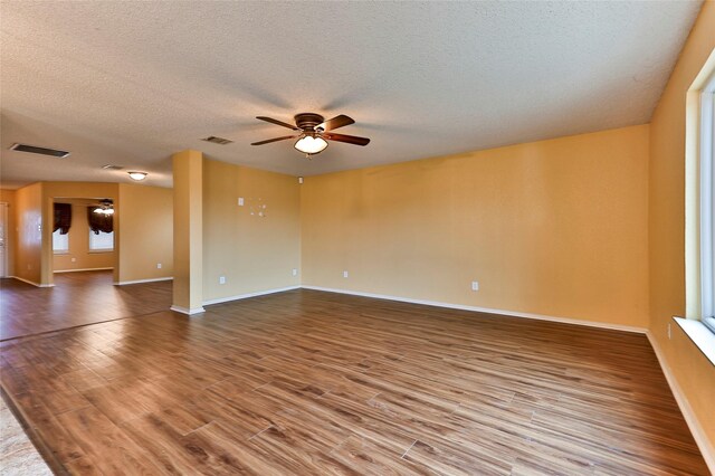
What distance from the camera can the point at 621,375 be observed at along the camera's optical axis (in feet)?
8.59

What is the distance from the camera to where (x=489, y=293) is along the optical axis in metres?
4.73

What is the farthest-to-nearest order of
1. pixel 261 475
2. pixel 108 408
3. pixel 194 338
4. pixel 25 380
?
pixel 194 338, pixel 25 380, pixel 108 408, pixel 261 475

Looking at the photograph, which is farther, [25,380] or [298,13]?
[25,380]

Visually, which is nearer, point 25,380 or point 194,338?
point 25,380

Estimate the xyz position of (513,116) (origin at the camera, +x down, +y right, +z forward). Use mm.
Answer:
(-1295, 1666, 3424)

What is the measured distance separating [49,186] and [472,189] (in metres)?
9.34

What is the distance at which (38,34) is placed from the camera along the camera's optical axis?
1.96 metres

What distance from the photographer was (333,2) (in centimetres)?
174

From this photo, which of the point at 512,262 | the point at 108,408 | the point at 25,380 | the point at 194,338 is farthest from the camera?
the point at 512,262

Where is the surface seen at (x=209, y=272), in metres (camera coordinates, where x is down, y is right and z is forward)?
(0.58, -2.50, 5.41)

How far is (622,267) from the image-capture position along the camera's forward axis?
3797 millimetres

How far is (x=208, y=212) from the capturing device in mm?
5395

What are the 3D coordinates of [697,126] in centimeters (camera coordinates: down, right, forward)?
(-72, 219, 206)

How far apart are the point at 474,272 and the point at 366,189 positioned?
97.4 inches

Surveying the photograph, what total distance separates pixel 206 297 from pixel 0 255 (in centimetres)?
785

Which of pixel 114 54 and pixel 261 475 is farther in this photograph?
pixel 114 54

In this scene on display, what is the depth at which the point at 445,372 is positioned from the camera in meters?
2.75

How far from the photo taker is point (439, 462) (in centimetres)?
167

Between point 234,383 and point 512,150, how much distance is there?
445 cm

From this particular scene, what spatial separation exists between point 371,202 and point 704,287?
4557mm

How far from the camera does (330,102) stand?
2.99m

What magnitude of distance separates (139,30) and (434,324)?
13.2 ft
